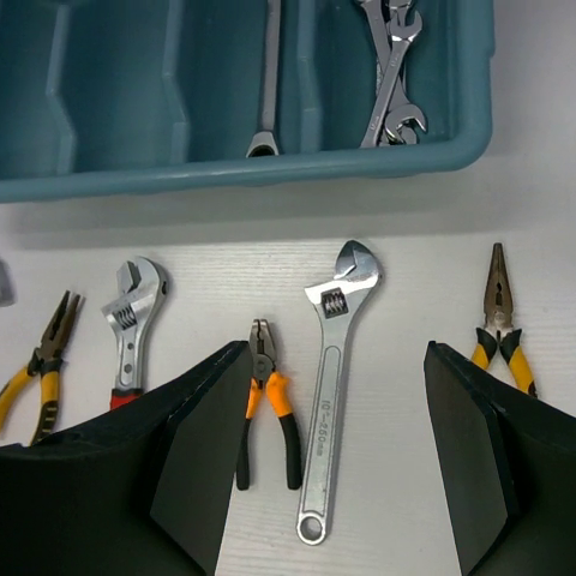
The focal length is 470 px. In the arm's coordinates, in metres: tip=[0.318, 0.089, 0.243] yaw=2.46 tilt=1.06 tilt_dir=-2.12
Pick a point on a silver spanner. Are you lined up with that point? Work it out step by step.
Silver spanner: at (337, 299)
Spot straight below the gripper: (411, 368)
Error right in the image ≈ -0.057 m
Error up in the image ≈ 0.056 m
Image right, in the arm's axes = (cos(yaw), sin(yaw)) = (cos(2.46), sin(2.46)) = (-0.777, 0.630)
Image up, in the arm's axes = (-sin(yaw), cos(yaw)) = (-0.630, -0.777)
Move = error right * image right + error up * image up = -0.057 * (-0.777, 0.630) + 0.056 * (-0.630, -0.777) = (0.009, -0.079) m
Target = tip + move = (0.318, 0.089) + (0.009, -0.079) = (0.327, 0.010) m
Length of the move = sqrt(0.009^2 + (-0.079)^2) = 0.080 m
Lined up (within 0.02 m)? 0.080 >= 0.02, so no
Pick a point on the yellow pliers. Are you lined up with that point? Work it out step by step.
Yellow pliers: at (45, 365)
Spot straight below the gripper: (411, 368)
Error right in the image ≈ -0.347 m
Error up in the image ≈ 0.006 m
Image right, in the arm's axes = (cos(yaw), sin(yaw)) = (cos(2.46), sin(2.46)) = (-0.777, 0.630)
Image up, in the arm's axes = (-sin(yaw), cos(yaw)) = (-0.630, -0.777)
Move = error right * image right + error up * image up = -0.347 * (-0.777, 0.630) + 0.006 * (-0.630, -0.777) = (0.266, -0.223) m
Target = tip + move = (0.318, 0.089) + (0.266, -0.223) = (0.584, -0.134) m
Length of the move = sqrt(0.266^2 + (-0.223)^2) = 0.347 m
Lined up (within 0.02 m)? 0.347 >= 0.02, so no
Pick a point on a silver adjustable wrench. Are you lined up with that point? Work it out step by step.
Silver adjustable wrench: at (263, 144)
Spot straight below the gripper: (411, 368)
Error right in the image ≈ -0.124 m
Error up in the image ≈ 0.201 m
Image right, in the arm's axes = (cos(yaw), sin(yaw)) = (cos(2.46), sin(2.46)) = (-0.777, 0.630)
Image up, in the arm's axes = (-sin(yaw), cos(yaw)) = (-0.630, -0.777)
Move = error right * image right + error up * image up = -0.124 * (-0.777, 0.630) + 0.201 * (-0.630, -0.777) = (-0.030, -0.234) m
Target = tip + move = (0.318, 0.089) + (-0.030, -0.234) = (0.288, -0.145) m
Length of the move = sqrt((-0.030)^2 + (-0.234)^2) = 0.236 m
Lined up (within 0.02 m)? 0.236 >= 0.02, so no
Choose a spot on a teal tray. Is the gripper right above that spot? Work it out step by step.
Teal tray: at (93, 96)
Spot straight below the gripper: (411, 368)
Error right in the image ≈ -0.296 m
Error up in the image ≈ 0.265 m
Image right, in the arm's axes = (cos(yaw), sin(yaw)) = (cos(2.46), sin(2.46)) = (-0.777, 0.630)
Image up, in the arm's axes = (-sin(yaw), cos(yaw)) = (-0.630, -0.777)
Move = error right * image right + error up * image up = -0.296 * (-0.777, 0.630) + 0.265 * (-0.630, -0.777) = (0.063, -0.392) m
Target = tip + move = (0.318, 0.089) + (0.063, -0.392) = (0.381, -0.303) m
Length of the move = sqrt(0.063^2 + (-0.392)^2) = 0.397 m
Lined up (within 0.02 m)? 0.397 >= 0.02, so no
